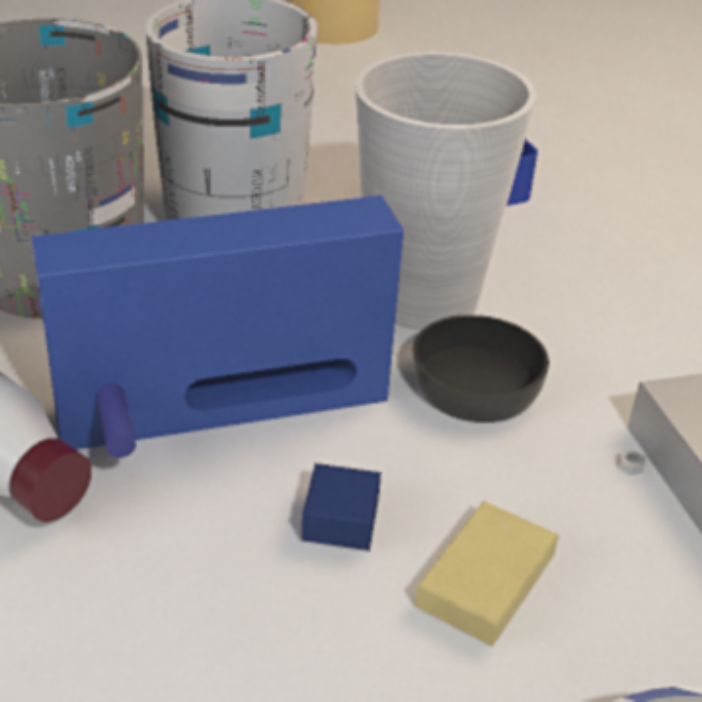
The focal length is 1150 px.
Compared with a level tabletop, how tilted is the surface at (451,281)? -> 84°.
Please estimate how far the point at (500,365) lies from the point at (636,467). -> 8.3 centimeters.
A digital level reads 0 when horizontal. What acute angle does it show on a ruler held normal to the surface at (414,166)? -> 6°.
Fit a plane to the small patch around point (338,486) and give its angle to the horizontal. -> 0°.
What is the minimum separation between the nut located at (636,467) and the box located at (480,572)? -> 6.1 centimeters.
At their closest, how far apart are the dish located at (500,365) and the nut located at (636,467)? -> 4.4 centimeters.
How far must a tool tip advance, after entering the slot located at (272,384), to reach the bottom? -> 1.8 centimeters.
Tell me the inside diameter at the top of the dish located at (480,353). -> 5.7 centimeters.
